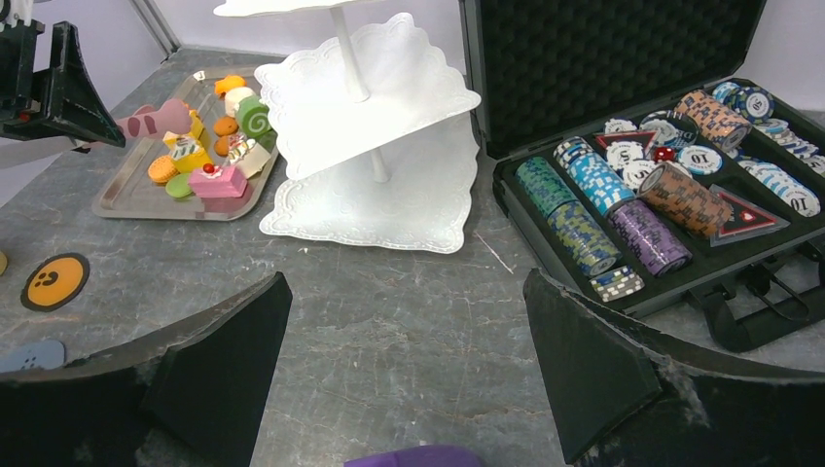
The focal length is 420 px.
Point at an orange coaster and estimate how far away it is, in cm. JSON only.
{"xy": [55, 282], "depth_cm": 52.7}
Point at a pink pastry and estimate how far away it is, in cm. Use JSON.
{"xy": [216, 182], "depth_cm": 54.8}
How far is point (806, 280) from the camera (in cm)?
38.4
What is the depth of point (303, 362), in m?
0.421
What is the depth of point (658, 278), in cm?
36.3
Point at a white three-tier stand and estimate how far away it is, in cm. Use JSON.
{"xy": [371, 102], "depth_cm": 43.8}
